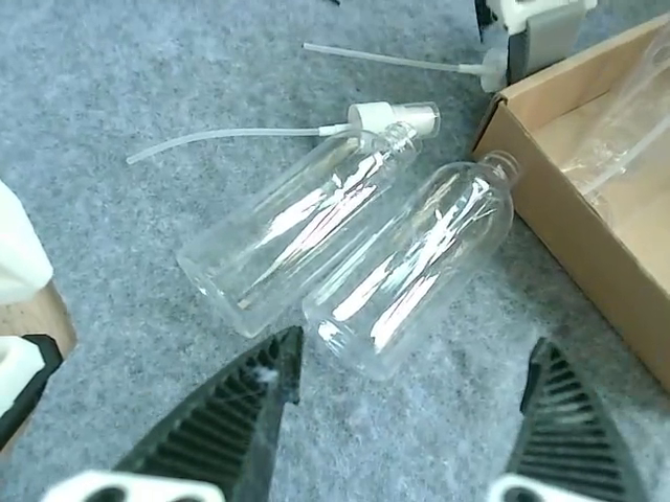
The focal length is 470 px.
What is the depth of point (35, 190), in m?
0.207
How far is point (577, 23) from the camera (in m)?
0.199
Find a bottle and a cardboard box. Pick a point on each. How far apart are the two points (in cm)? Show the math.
Bottle: pixel (371, 309), depth ≈ 19.7 cm
Cardboard box: pixel (538, 119), depth ≈ 23.6 cm
Offset in the image plane ≈ 12.4 cm
Depth offset = 23.6 - 19.7 = 3.9 cm
Straight-line distance = √(offset in the image plane² + depth offset²) = √(12.4² + 3.9²) = 13.0 cm
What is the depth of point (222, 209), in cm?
21.1
